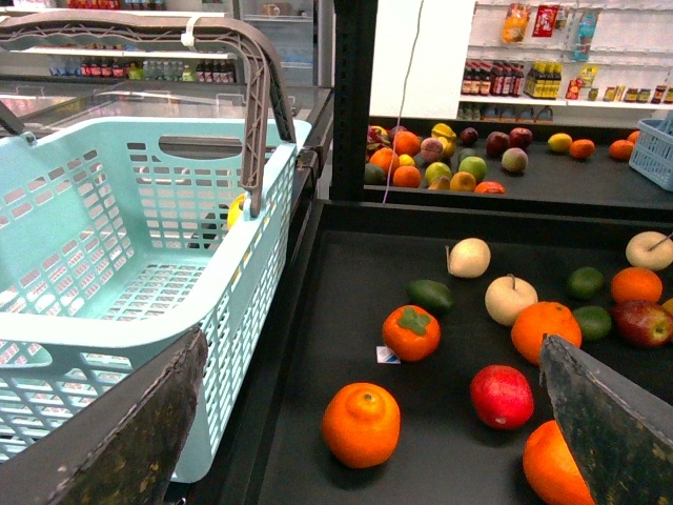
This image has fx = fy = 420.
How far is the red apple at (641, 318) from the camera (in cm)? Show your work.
Real size ≈ 7.6 cm
Edge pixels: (641, 300), (641, 346)
Apparent size = 346 - 300 = 46 px
Distance = focal length × real size / apparent size = 420 × 7.6 / 46 = 69.4 cm
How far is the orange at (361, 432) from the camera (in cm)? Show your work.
Real size ≈ 9.0 cm
Edge pixels: (361, 383), (361, 467)
Apparent size = 467 - 383 = 84 px
Distance = focal length × real size / apparent size = 420 × 9.0 / 84 = 45.0 cm
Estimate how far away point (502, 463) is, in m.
0.495
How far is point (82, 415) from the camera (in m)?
0.068
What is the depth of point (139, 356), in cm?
19.1
